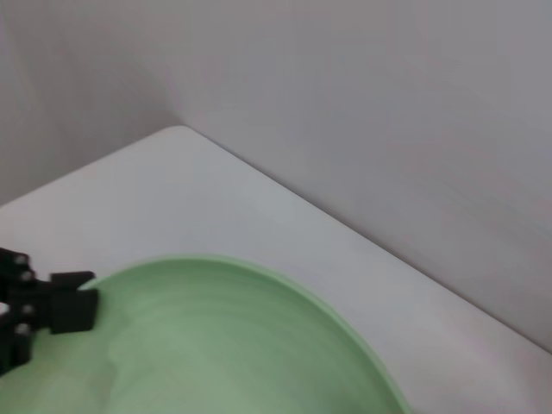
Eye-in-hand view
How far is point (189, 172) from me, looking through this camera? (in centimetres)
~65.7 cm
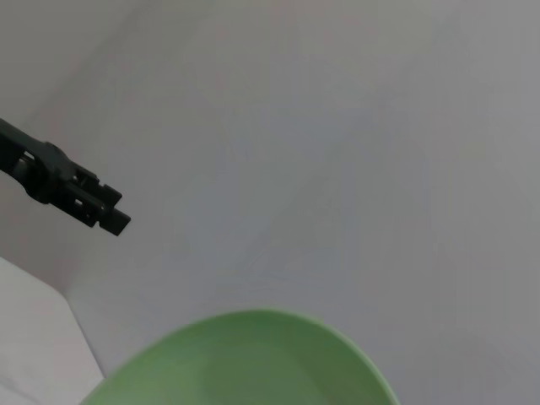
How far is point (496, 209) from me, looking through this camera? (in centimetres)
~57.9 cm
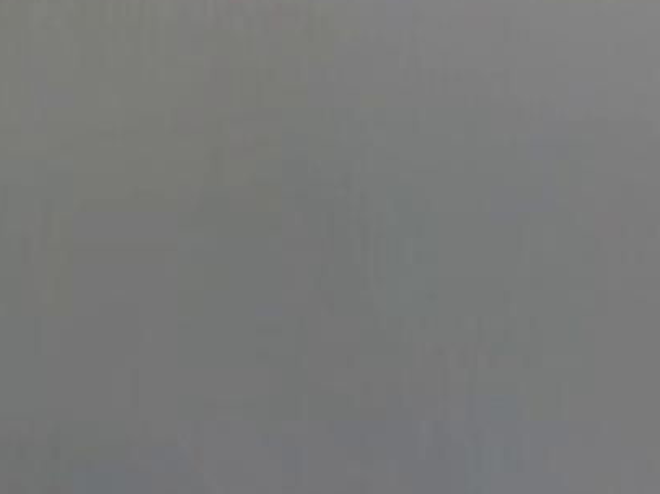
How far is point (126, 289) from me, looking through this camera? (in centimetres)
~19.7 cm
